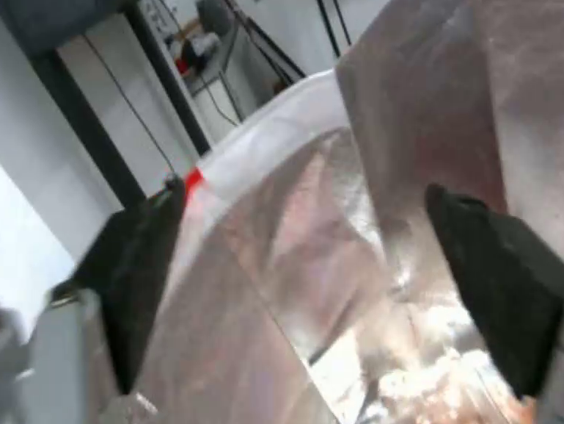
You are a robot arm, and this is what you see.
What's farther from the viewpoint: the point at (48,63) or the point at (429,103)? Answer in a sentence. -> The point at (48,63) is the farther one.
Tell me which of the point at (61,80) and the point at (507,145) sits nearer to the lens. Answer in a sentence. -> The point at (507,145) sits closer.
Nearer to camera: the point at (246,270), or the point at (158,109)? Answer in a sentence. -> It's the point at (246,270).
Estimate, in the real 3D scene, the distance from the point at (246,270) to the point at (48,63). Answer in a sentence. -> It comes to 68.9cm.
Depth reading at the point at (165,84)? Tell me briefly. -> Looks like 127.1cm.
What's the 3D distance the point at (429,103) to the point at (158,109)? Tell me briefly. -> About 123.9cm.
